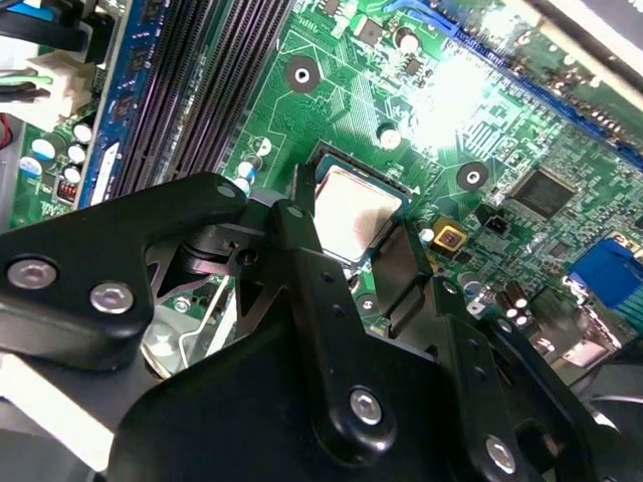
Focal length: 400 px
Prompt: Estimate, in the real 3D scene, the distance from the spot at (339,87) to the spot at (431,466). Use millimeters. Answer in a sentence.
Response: The distance of the spot at (339,87) from the spot at (431,466) is about 116 mm.

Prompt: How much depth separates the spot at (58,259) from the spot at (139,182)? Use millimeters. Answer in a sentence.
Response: With the spot at (58,259) set to zero depth, the spot at (139,182) sits at 84 mm.

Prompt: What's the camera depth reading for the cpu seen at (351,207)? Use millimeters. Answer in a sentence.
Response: Along the camera's viewing axis, the cpu seen at (351,207) is 154 mm out.

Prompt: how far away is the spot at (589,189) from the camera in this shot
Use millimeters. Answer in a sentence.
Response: The depth of the spot at (589,189) is 157 mm.

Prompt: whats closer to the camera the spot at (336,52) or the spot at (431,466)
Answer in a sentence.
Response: Measured from the camera, the closer of the spot at (336,52) and the spot at (431,466) is the spot at (431,466).

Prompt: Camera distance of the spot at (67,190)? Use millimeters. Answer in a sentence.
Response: The estimated depth of the spot at (67,190) from the camera is 150 mm.

